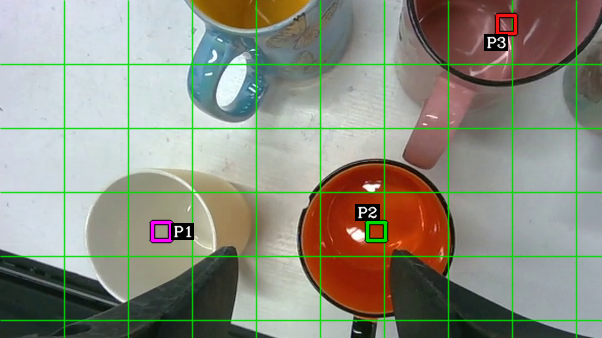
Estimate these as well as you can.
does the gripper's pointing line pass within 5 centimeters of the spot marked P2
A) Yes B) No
B
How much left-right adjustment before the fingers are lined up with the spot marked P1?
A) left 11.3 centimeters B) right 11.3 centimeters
A
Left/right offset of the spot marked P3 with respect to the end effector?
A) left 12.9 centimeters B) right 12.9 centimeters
B
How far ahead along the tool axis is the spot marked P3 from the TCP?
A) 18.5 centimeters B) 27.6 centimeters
A
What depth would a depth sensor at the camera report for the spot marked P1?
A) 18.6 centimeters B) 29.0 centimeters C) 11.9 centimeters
B
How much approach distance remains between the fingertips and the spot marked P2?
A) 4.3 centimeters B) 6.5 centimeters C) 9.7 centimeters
C
